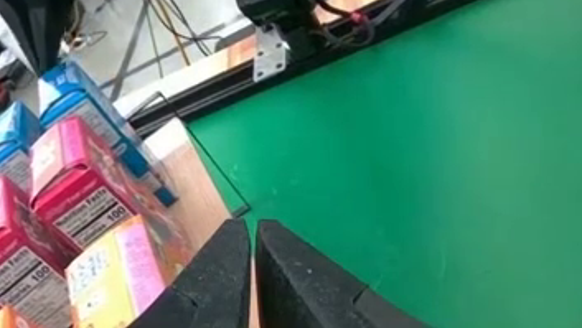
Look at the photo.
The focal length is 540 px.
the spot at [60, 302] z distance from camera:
300 mm
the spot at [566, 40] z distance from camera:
571 mm
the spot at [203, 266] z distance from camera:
81 mm
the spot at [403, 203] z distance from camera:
520 mm
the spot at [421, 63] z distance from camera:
647 mm
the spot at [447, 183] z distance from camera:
513 mm
